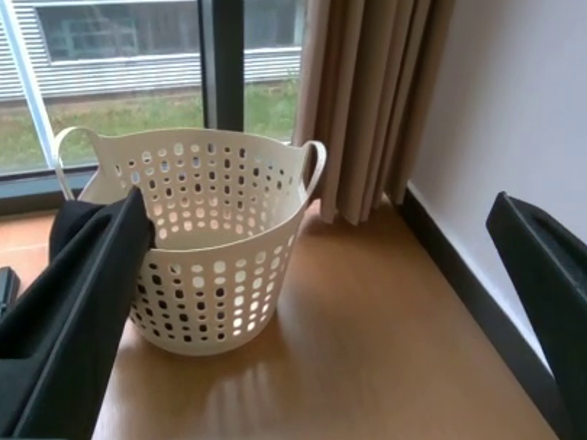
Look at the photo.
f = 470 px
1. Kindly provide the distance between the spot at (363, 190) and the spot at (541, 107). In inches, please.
18 inches
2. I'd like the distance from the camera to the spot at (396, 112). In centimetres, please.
106 centimetres
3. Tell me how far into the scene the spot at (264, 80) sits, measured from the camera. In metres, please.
1.17 metres
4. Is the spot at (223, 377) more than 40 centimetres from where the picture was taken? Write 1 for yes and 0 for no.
1
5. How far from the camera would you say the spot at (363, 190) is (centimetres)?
116 centimetres
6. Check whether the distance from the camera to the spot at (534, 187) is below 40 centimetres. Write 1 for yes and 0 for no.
0
